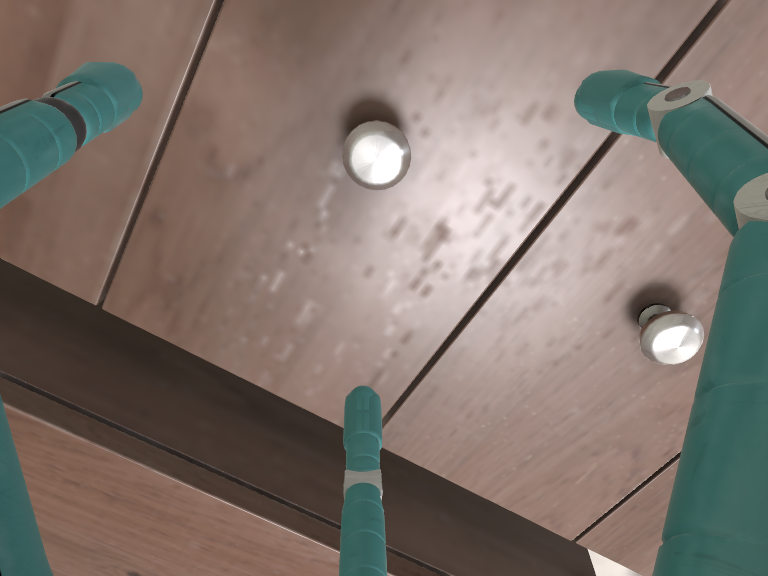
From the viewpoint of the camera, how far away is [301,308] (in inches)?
13.03

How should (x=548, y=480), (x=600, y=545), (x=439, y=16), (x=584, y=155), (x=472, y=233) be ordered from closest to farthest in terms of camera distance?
(x=439, y=16) < (x=584, y=155) < (x=472, y=233) < (x=548, y=480) < (x=600, y=545)

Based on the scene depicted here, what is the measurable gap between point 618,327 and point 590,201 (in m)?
0.086

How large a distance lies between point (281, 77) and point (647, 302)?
9.71 inches

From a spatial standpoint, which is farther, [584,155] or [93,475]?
[93,475]

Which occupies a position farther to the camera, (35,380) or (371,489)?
(35,380)

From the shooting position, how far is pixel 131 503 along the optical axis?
36.1cm

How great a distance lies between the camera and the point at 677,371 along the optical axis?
1.106ft

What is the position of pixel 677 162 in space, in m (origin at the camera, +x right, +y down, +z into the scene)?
(0.061, -0.026, 0.109)

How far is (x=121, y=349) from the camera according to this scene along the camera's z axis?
40.6cm

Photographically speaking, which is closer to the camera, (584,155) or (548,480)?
(584,155)

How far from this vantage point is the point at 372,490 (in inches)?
7.00

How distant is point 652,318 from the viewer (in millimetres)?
296

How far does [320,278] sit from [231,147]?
91 mm

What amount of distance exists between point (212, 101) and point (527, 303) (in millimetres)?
213

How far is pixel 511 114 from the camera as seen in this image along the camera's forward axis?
0.271m

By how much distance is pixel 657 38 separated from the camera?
0.825ft

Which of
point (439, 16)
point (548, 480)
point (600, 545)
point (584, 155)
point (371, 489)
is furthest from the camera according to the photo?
point (600, 545)

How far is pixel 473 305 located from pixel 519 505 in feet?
0.574

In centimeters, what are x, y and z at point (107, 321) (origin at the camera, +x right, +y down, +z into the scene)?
(-22.3, 2.7, 42.1)

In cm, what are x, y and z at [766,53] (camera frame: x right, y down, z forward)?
(18.4, -11.3, 25.2)

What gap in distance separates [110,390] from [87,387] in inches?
0.58

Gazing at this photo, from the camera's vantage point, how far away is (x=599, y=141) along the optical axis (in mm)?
275
